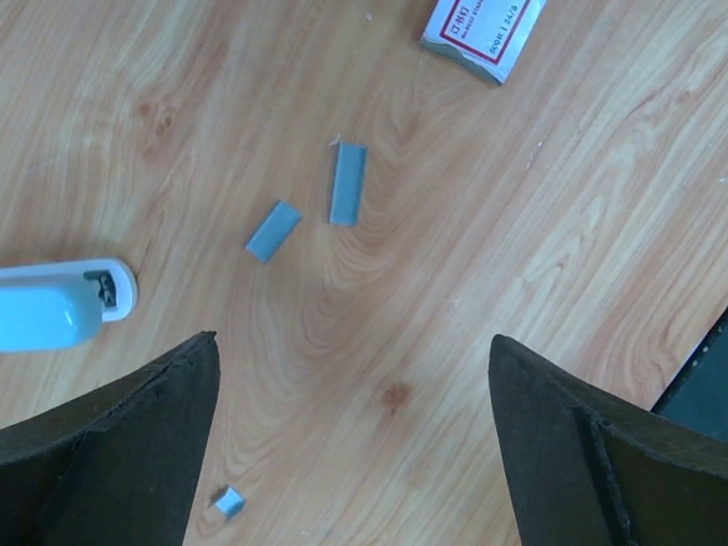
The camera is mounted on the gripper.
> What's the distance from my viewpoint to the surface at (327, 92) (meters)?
0.234
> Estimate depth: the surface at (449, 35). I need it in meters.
0.218
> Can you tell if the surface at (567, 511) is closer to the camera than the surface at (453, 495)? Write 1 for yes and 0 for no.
1
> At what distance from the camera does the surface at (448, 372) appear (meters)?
0.264
